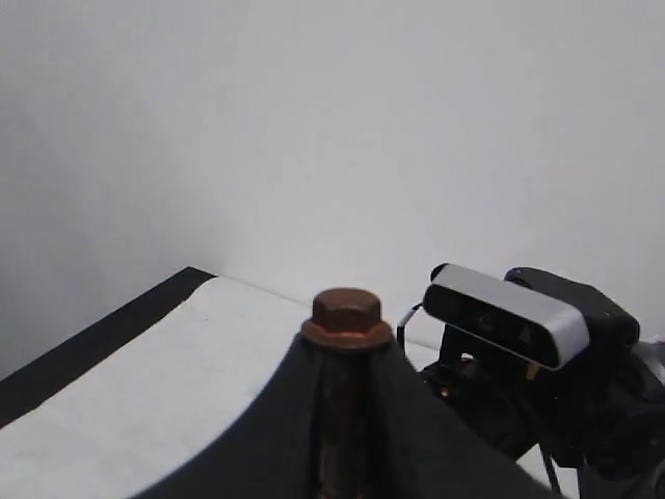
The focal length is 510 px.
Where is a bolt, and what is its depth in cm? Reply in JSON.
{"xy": [347, 317], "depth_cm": 10.7}
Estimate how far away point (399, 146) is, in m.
0.654
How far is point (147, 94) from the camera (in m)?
0.739
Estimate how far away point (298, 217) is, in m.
0.746
